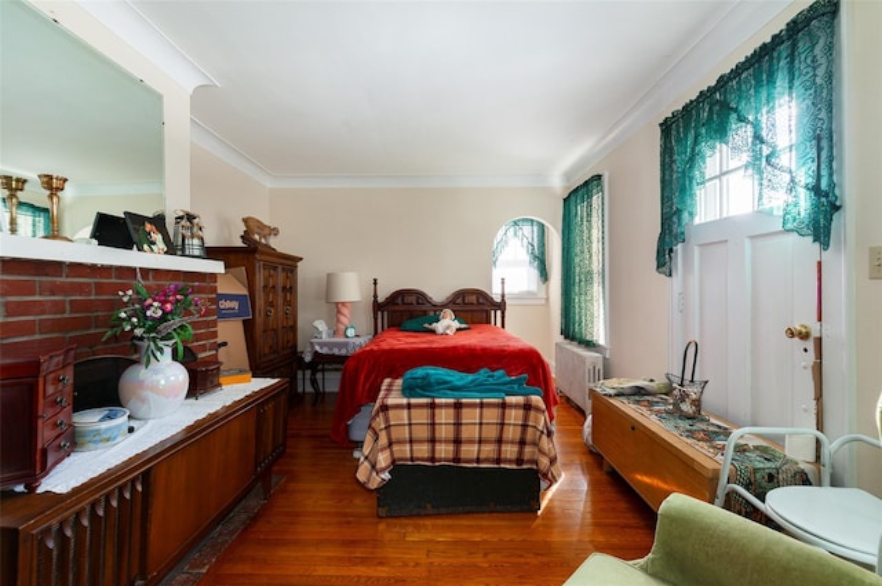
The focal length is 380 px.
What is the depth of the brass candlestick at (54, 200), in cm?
147.4
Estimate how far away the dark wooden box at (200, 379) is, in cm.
189.5
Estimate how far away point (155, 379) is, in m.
1.529
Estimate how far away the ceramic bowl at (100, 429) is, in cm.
128.4
